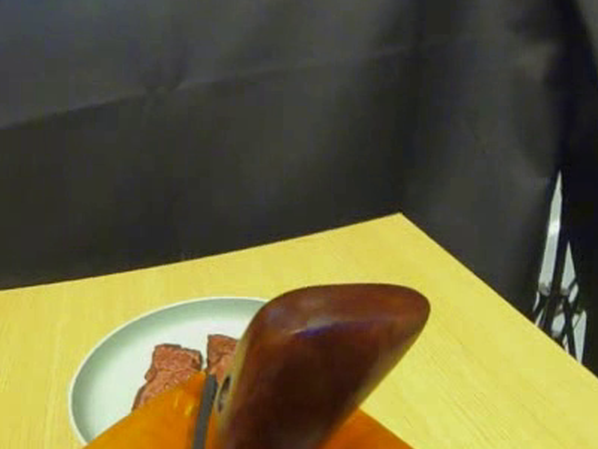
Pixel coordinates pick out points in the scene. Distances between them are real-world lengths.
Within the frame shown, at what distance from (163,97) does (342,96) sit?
0.22 metres

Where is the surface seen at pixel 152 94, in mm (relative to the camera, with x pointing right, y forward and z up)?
(-165, 514, 167)

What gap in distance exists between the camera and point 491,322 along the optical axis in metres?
0.38

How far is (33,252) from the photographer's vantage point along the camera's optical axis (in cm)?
53.4

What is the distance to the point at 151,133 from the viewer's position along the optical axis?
1.738 ft

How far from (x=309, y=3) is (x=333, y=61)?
0.09 metres

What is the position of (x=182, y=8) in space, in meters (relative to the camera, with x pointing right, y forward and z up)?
(-0.128, 0.487, 0.278)

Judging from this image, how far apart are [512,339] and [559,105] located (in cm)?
41.0

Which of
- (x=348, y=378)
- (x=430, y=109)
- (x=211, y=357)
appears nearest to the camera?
(x=348, y=378)

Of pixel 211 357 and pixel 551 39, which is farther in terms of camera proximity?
pixel 551 39

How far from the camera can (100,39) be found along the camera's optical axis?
1.538 ft

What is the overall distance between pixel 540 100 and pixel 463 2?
0.18 meters

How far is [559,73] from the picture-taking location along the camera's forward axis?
0.56 meters

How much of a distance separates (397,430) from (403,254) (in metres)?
0.23

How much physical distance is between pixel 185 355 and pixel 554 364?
0.28 metres

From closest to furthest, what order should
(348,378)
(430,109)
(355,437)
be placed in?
(348,378)
(355,437)
(430,109)

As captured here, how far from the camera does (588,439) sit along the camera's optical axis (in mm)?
248

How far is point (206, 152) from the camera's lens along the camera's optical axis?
560 mm

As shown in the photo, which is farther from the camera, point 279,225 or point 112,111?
point 279,225

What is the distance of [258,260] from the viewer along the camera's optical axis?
49.5 cm

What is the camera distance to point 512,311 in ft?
1.26

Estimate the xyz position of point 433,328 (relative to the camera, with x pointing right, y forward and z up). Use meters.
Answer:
(0.111, 0.378, -0.098)

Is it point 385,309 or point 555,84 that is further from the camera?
point 555,84
